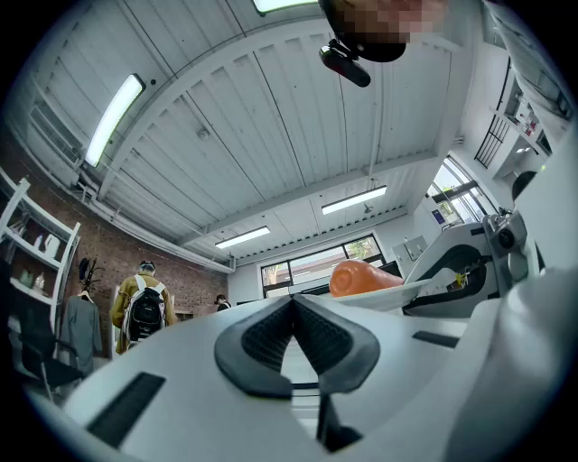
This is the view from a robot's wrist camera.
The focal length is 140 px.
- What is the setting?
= It is an indoor room with a high white ceiling and a brick wall.
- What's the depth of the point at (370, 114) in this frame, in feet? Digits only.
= 4
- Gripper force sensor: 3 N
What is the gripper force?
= 3 N
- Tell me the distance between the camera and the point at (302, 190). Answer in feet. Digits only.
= 7
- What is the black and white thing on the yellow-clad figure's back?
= A backpack
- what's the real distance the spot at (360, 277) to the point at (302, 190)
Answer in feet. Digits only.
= 7
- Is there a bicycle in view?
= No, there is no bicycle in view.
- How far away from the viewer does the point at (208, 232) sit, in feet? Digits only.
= 8
